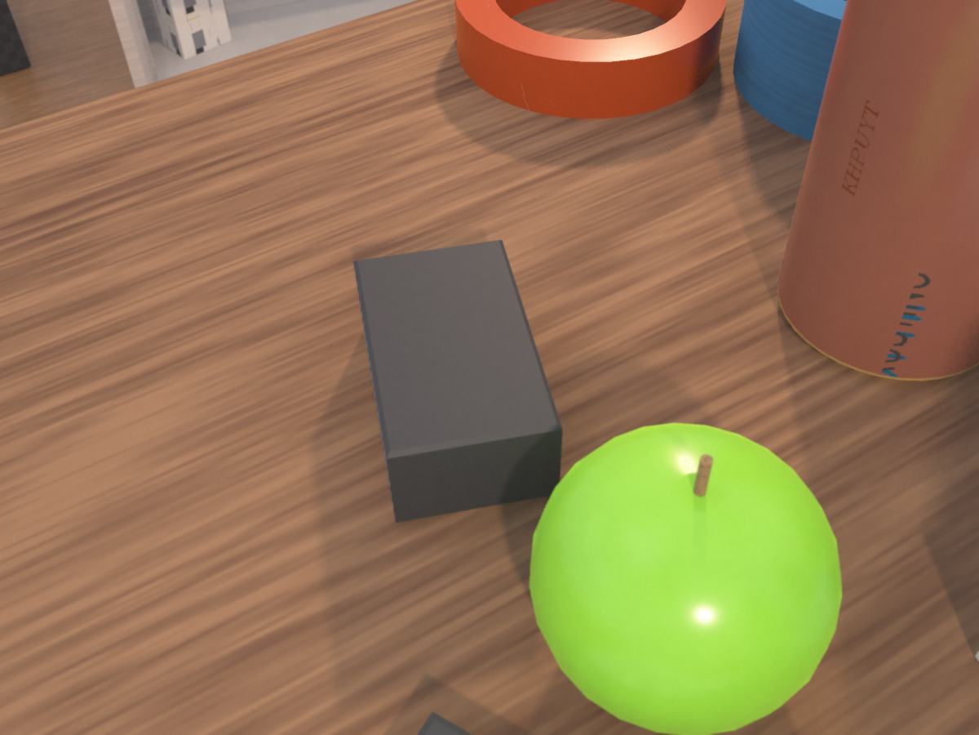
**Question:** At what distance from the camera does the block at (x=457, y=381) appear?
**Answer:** 10.5 in

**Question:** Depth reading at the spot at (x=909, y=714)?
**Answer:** 9.2 in

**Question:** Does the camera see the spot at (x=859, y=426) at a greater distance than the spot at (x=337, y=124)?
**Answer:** no

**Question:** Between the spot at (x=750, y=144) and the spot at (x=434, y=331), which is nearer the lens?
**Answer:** the spot at (x=434, y=331)

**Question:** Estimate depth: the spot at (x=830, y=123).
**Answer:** 10.6 in

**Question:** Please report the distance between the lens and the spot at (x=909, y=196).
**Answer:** 10.1 in

